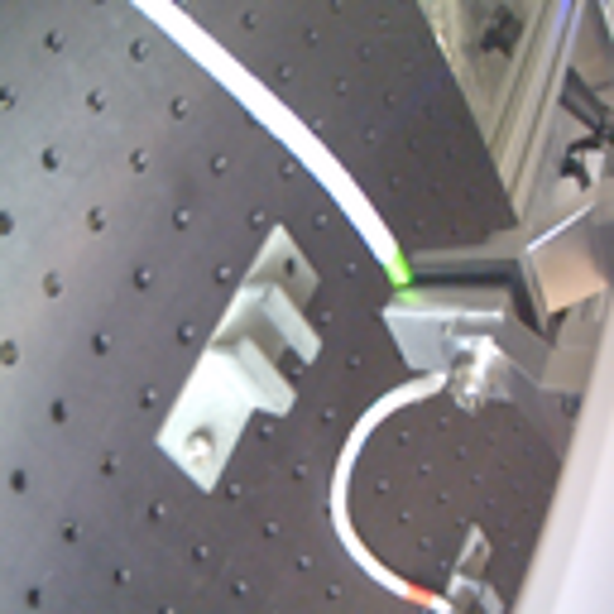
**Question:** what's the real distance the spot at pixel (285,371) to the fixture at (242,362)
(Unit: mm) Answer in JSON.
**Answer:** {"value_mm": 47}

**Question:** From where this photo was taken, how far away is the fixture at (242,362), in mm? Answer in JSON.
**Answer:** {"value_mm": 184}

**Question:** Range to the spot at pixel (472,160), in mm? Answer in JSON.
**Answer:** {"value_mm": 314}

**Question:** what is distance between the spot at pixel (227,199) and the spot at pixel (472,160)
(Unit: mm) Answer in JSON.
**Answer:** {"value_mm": 180}

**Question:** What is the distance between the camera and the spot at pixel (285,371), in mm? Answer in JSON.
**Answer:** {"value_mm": 229}

